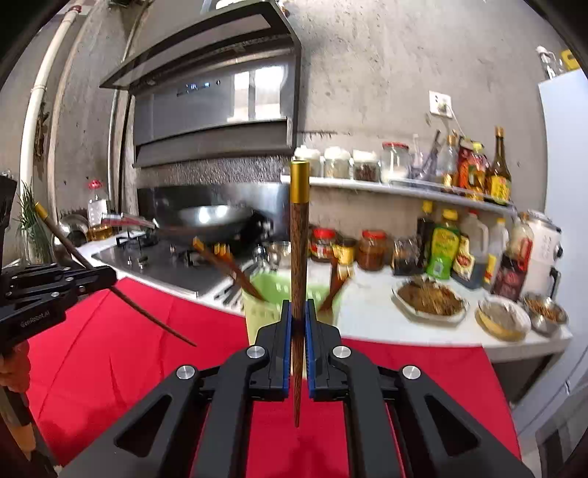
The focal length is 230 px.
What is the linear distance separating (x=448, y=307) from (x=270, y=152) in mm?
737

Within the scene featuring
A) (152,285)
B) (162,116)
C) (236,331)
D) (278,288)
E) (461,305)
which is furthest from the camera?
(162,116)

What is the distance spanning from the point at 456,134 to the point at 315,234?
0.599 meters

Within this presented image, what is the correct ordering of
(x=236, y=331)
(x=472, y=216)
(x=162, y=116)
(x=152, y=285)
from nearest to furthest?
(x=236, y=331) < (x=152, y=285) < (x=472, y=216) < (x=162, y=116)

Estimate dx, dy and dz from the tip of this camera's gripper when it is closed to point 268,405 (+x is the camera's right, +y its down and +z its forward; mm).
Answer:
(-42, 184, 138)

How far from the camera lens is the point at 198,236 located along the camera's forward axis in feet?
1.996

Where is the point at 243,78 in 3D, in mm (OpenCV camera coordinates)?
(-198, -644, 646)

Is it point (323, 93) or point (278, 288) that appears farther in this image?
point (323, 93)

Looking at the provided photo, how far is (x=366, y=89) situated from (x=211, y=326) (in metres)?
0.851

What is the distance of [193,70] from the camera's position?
64.8 centimetres

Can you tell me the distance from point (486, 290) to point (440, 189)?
0.397 meters

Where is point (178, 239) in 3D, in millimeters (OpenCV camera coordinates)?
(-353, -36, 607)

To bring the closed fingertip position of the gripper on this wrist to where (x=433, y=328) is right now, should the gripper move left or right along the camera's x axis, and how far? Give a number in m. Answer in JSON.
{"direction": "right", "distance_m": 0.314}

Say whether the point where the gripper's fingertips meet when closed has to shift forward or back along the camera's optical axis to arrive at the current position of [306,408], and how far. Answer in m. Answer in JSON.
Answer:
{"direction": "forward", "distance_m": 0.136}

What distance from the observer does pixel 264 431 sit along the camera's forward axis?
22.6 cm

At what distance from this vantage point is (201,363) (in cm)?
33.0

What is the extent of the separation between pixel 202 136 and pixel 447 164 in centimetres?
91.4

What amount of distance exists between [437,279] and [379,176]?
15.81 inches

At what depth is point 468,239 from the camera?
59.7 centimetres

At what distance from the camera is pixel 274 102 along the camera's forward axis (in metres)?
0.664

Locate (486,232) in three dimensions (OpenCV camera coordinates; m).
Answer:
(0.624, -0.061, 0.548)

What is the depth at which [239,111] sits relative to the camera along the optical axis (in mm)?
703

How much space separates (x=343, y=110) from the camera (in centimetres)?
66.3

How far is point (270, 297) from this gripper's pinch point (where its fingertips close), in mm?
264

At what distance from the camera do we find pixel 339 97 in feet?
2.132

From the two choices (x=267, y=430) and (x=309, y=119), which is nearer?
(x=267, y=430)

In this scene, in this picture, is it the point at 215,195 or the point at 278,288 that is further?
the point at 215,195
